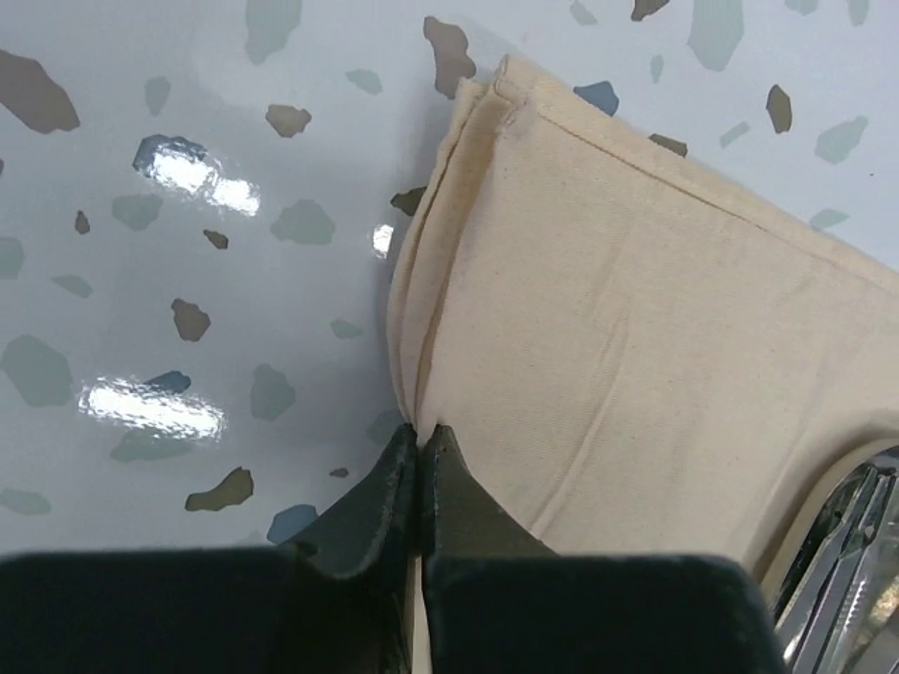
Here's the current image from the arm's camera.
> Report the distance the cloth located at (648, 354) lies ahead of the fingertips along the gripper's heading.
1.1 in.
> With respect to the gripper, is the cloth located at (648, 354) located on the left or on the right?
Right.
